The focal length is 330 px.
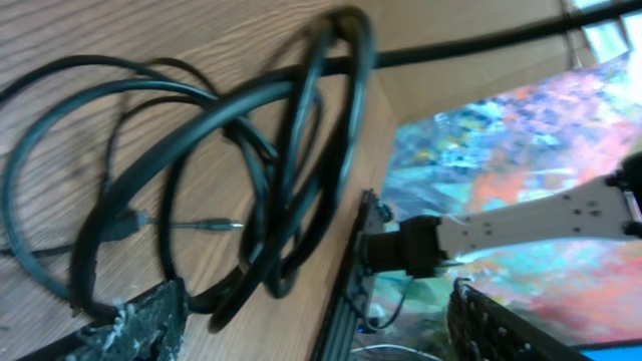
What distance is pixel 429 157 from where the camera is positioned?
41.87 inches

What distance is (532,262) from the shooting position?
3.873 feet

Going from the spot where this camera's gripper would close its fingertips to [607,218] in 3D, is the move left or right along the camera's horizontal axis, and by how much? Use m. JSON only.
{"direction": "right", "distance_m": 0.272}

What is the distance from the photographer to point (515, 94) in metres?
0.87

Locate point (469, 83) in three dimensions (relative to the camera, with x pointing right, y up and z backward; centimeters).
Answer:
(39.9, 26.3, -87.6)

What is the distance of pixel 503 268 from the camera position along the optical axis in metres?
1.24

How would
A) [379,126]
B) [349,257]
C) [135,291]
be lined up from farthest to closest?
[379,126]
[349,257]
[135,291]

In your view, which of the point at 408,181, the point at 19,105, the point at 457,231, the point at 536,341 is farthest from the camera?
the point at 408,181

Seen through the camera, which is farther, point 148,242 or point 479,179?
point 479,179

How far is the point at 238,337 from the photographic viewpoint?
12.90 inches

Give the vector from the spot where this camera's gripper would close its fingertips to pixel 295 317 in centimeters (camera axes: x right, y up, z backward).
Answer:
(-3.2, -13.6, -31.0)

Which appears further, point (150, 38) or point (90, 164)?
point (150, 38)

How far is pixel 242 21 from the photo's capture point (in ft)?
1.49

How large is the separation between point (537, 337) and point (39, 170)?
28.8 centimetres

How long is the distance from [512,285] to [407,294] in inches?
17.77

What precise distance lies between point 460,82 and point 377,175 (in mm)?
383

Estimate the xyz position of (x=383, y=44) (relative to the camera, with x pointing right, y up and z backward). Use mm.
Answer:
(166, 368, -877)

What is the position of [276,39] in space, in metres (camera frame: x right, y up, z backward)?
(-0.073, 0.225, -0.518)

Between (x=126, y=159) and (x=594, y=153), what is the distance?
1115 millimetres

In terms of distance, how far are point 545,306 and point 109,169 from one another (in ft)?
5.17

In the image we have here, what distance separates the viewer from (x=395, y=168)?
44.38 inches

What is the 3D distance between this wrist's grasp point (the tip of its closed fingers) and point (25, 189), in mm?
231

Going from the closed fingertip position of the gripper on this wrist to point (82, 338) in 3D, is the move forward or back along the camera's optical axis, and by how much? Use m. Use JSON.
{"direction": "back", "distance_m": 0.036}

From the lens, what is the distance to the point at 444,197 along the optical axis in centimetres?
113.4

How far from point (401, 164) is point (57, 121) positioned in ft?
3.25

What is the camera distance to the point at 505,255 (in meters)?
1.20

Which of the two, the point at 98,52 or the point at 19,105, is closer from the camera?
the point at 19,105
